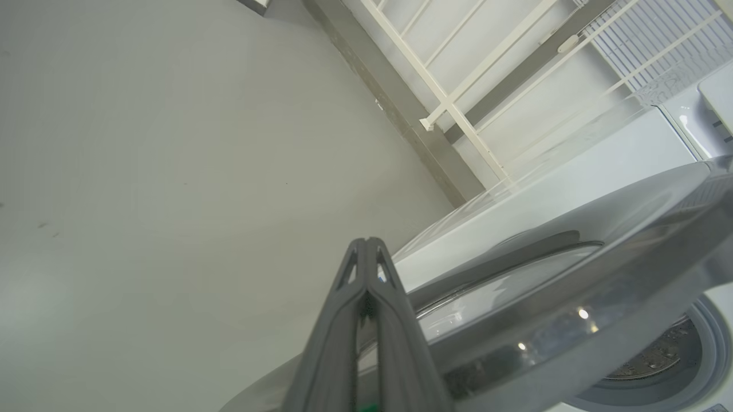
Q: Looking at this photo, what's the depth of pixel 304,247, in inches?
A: 30.5
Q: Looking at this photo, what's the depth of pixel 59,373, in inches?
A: 15.2
